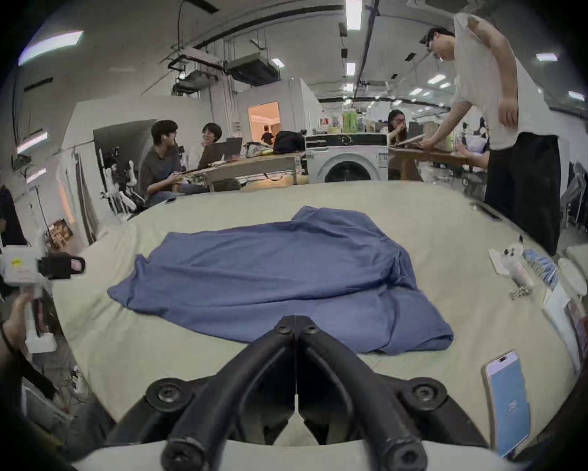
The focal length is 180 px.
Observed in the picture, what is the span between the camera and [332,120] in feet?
4.62

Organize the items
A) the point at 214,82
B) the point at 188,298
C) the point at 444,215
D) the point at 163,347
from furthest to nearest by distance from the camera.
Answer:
1. the point at 214,82
2. the point at 444,215
3. the point at 188,298
4. the point at 163,347

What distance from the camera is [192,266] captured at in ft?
1.22

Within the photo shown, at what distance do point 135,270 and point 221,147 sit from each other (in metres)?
1.23

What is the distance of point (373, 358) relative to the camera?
0.17 metres

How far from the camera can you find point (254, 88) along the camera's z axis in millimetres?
4884

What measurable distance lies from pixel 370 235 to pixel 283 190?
0.65m

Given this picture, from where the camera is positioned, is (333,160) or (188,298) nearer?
(188,298)

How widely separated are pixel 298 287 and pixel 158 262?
39.5 centimetres

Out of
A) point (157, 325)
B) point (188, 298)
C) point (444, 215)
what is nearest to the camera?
point (157, 325)

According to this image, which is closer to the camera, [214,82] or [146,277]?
[146,277]

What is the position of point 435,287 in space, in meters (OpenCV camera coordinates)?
(0.238, 0.087, 0.242)

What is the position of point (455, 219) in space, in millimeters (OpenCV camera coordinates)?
(509, -51, 438)

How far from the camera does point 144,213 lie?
0.99 m

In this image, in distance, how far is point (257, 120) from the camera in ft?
18.03

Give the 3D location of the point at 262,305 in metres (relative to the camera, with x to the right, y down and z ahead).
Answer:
(-0.047, 0.105, 0.265)

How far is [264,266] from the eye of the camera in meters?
0.35

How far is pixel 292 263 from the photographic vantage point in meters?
0.34

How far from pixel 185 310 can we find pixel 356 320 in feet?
0.90

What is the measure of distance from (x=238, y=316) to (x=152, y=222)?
2.791 ft

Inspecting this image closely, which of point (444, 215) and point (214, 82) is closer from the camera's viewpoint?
point (444, 215)

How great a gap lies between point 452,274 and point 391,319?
178mm

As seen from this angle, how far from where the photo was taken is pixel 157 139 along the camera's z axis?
1.16 m
